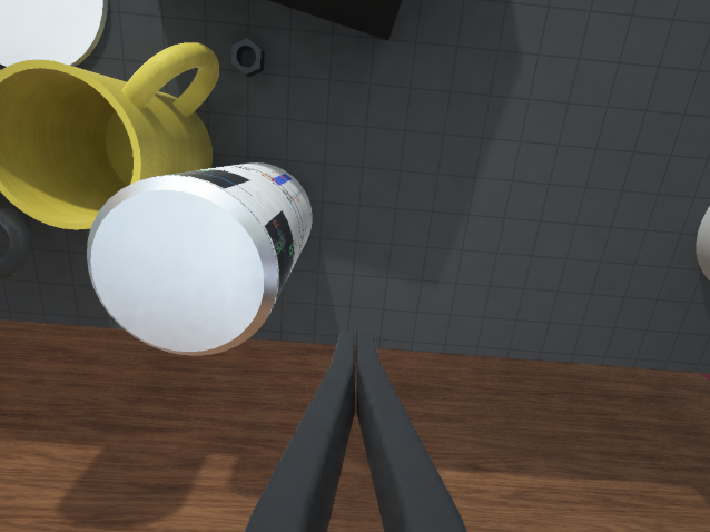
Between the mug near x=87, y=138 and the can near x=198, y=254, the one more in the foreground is the can.
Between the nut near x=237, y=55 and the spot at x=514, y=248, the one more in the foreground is the nut near x=237, y=55.
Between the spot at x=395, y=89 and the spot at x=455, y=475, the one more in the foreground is the spot at x=395, y=89.
